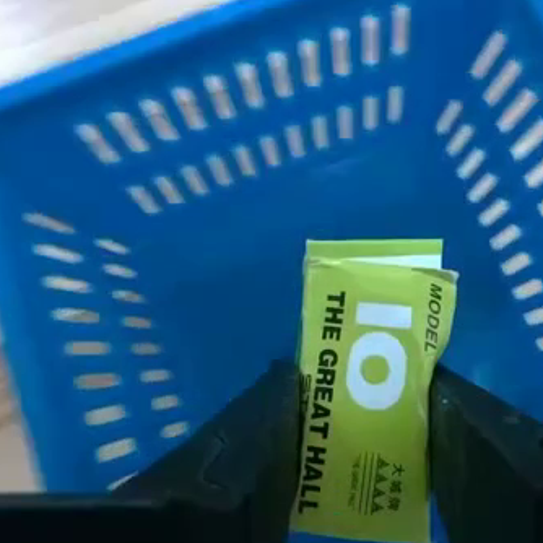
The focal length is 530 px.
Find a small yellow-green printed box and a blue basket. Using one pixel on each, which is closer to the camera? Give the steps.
Small yellow-green printed box: pixel (377, 282), depth ≈ 10.3 cm
Blue basket: pixel (309, 116), depth ≈ 13.9 cm
Comparison: 10.3 < 13.9
Closer: small yellow-green printed box
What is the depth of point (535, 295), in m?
0.135
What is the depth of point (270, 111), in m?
0.132
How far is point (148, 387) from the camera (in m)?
0.131
